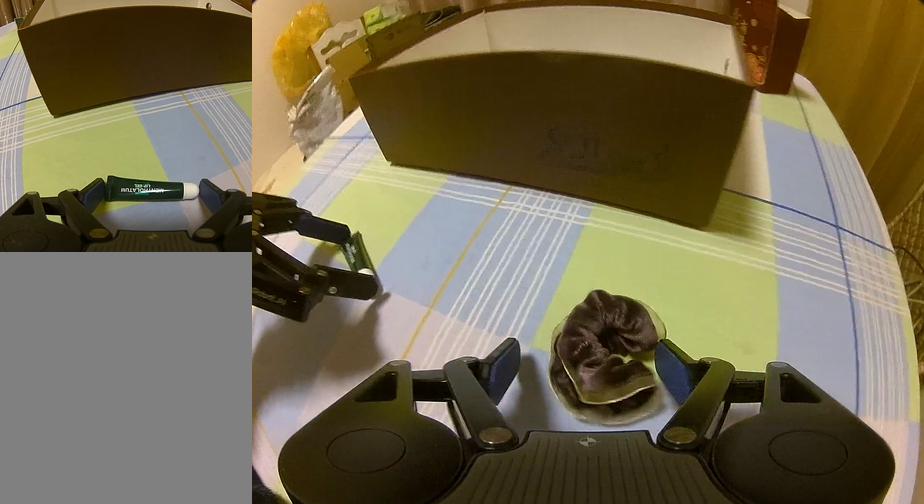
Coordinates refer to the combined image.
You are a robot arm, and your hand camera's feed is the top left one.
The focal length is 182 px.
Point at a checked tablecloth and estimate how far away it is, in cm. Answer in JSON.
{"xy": [83, 140], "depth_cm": 18.7}
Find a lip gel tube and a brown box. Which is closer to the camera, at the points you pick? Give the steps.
Lip gel tube: pixel (153, 189), depth ≈ 14.8 cm
Brown box: pixel (147, 58), depth ≈ 17.9 cm
Compare the depths: 14.8 < 17.9
Answer: lip gel tube
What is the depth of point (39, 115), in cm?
19.8
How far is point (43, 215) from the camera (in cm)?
6.6
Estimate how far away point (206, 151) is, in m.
0.193
